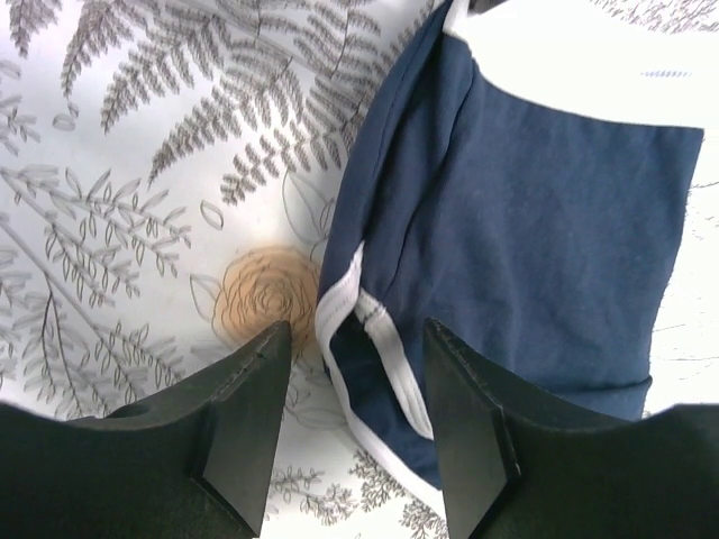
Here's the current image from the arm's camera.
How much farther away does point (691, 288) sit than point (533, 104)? 5.3 centimeters.
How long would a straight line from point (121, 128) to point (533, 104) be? 13.4 centimeters.
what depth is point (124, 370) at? 14.1 centimeters.
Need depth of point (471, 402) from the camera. 8.5 centimeters.
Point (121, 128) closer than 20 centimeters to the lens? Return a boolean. True
